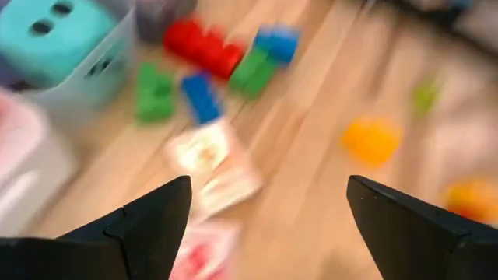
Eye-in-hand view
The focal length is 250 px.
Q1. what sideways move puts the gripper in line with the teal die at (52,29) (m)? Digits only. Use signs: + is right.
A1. -0.183

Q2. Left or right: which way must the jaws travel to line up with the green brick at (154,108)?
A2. left

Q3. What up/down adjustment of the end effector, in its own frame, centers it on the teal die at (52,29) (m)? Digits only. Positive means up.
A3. 0.073

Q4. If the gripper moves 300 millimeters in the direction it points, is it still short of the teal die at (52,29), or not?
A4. no

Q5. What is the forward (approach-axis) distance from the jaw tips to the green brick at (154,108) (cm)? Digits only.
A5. 17.1

